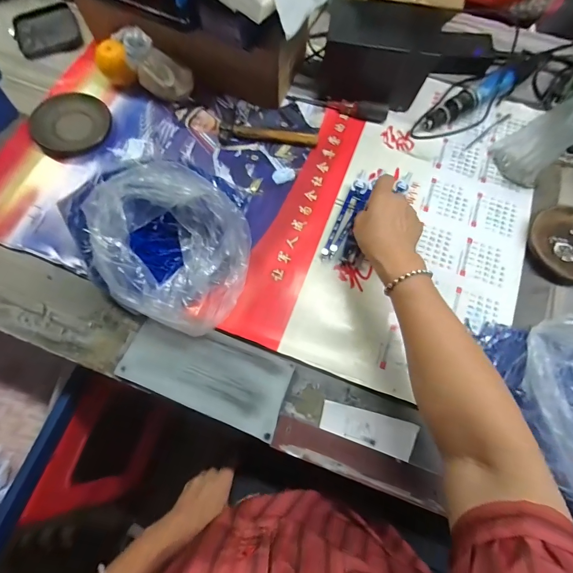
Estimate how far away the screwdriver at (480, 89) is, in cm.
53.6
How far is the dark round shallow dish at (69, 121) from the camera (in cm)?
51.0
